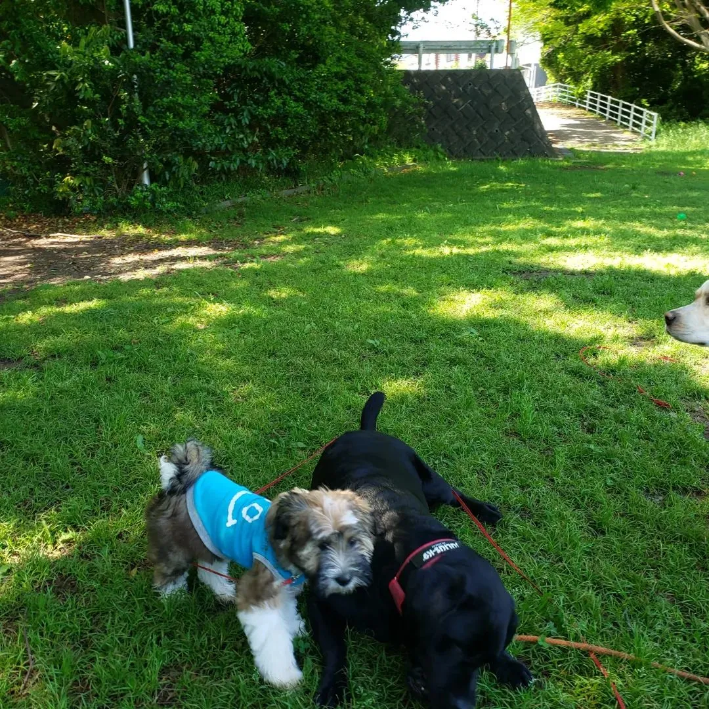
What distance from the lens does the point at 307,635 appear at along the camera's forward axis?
2486mm

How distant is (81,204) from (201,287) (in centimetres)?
436

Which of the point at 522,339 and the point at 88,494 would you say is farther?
the point at 522,339

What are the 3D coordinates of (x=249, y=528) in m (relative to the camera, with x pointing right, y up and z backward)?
(-0.45, -0.75, -2.49)

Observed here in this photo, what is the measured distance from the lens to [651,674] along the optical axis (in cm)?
228

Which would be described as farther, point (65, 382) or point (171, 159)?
point (171, 159)

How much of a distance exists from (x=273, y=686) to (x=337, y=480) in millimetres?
920

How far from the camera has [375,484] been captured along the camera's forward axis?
2.67 meters

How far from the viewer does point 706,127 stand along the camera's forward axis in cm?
2431

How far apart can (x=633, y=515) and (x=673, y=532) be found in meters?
0.20

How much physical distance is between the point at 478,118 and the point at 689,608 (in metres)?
18.5

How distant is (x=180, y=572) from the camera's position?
2643mm

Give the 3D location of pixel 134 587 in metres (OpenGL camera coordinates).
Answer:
(-1.02, -1.08, -2.68)

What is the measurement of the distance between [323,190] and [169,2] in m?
4.82

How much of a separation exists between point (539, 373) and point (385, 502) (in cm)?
252

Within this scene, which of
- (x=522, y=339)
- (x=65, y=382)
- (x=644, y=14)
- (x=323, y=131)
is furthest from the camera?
(x=644, y=14)

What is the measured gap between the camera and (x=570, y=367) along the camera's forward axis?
4711 millimetres

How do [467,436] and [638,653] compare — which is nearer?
[638,653]

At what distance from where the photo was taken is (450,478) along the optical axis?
3.46 metres

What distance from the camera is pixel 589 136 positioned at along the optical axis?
24469 millimetres

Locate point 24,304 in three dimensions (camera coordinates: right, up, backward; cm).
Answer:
(-349, 52, -613)

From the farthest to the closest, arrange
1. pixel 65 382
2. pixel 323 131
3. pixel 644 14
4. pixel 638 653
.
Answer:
pixel 644 14 → pixel 323 131 → pixel 65 382 → pixel 638 653

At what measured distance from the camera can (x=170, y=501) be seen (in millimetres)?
2701
